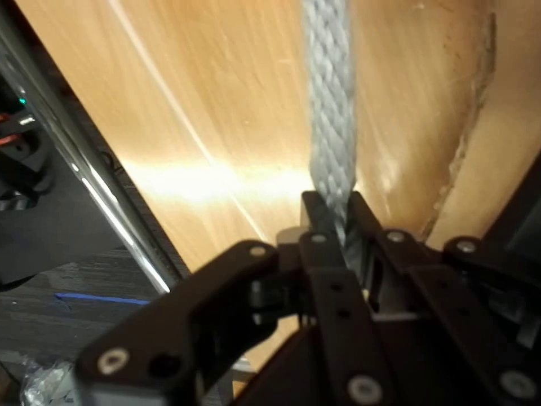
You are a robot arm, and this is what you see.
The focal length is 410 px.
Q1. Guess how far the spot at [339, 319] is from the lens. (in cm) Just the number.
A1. 8.4

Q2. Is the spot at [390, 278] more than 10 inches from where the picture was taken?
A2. Nope.

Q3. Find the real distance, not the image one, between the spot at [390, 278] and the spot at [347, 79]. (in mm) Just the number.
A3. 69

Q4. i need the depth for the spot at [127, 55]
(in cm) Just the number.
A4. 25.6

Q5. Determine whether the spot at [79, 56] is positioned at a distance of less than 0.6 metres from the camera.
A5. Yep.

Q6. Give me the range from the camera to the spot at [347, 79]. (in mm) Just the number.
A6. 142

